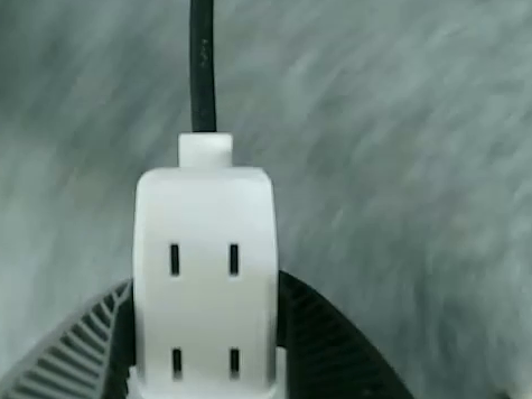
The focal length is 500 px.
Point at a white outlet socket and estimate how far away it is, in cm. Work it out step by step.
Pixel: (205, 271)
Opposite edges: (133, 268), (277, 268)
Apparent size = 277 − 133 = 144 px
Actual size ≈ 3.1 cm
Distance from the camera = focal length × actual size ÷ apparent size = 500 × 3.1 ÷ 144 = 10.8 cm
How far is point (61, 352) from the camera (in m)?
0.096
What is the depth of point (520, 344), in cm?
18.2
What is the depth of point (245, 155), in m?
0.163
